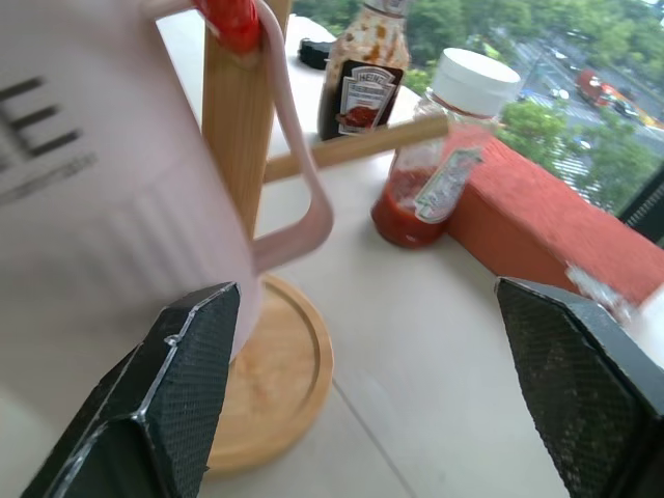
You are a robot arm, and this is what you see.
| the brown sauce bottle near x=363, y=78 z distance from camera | 38.3 centimeters |
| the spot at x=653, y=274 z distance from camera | 30.5 centimeters |
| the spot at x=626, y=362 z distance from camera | 6.2 centimeters |
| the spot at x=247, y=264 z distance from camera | 13.3 centimeters |
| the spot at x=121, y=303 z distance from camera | 9.1 centimeters |
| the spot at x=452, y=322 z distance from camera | 30.3 centimeters |
